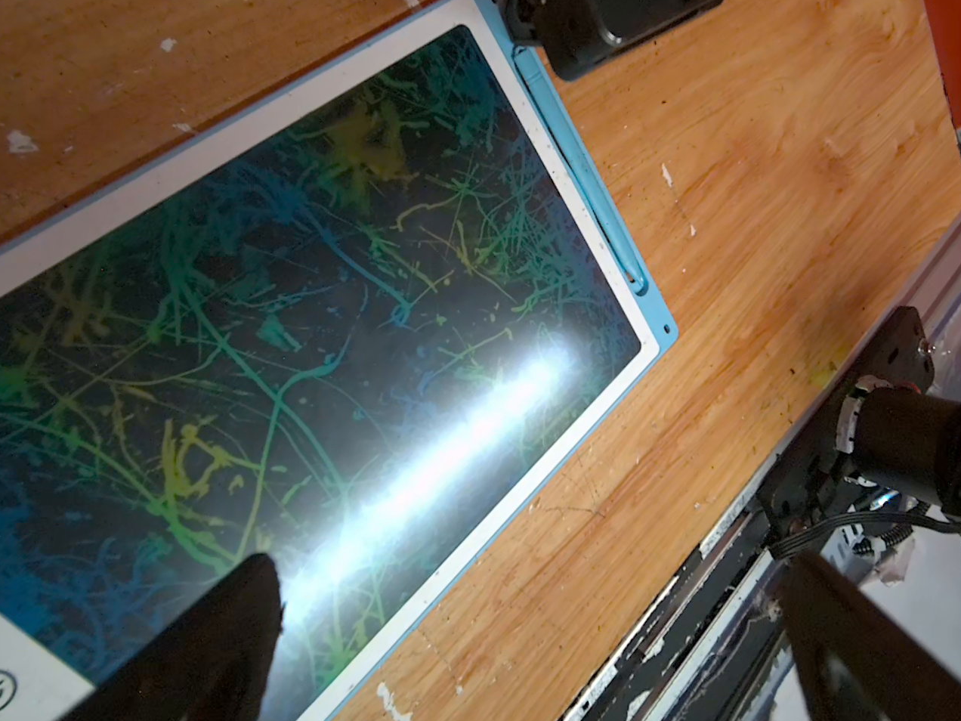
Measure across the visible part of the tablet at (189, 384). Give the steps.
Real size: about 19.5 cm
Opposite edges: (84, 200), (360, 685)
Size in pixels = sqrt((360 - 84)^2 + (685 - 200)^2) = 558 px
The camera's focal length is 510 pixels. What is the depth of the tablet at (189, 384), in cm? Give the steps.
Distance from the camera = focal length * real size / size in pixels = 510 * 19.5 / 558 = 17.8 cm
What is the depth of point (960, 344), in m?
0.438
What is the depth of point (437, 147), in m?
0.211
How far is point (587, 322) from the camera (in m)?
0.251
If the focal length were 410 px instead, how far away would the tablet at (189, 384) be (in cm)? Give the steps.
Distance from the camera = focal length * real size / size in pixels = 410 * 19.5 / 558 = 14.3 cm
